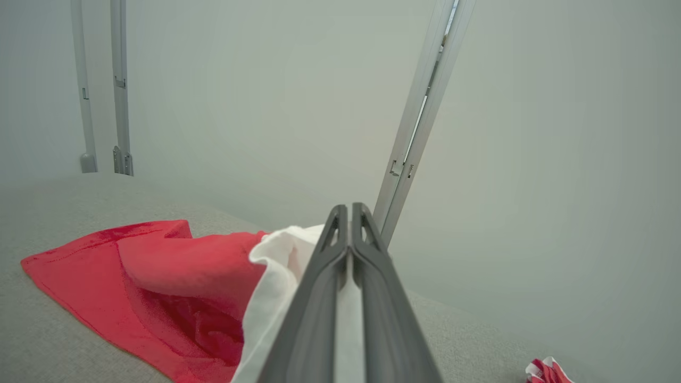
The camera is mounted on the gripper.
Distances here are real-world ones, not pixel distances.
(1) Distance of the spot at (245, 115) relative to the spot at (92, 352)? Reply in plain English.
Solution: Roughly 24.9 inches.
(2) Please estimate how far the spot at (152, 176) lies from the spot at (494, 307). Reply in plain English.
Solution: Straight line: 45.5 inches.
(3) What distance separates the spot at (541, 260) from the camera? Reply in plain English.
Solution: I'd estimate 22.9 inches.
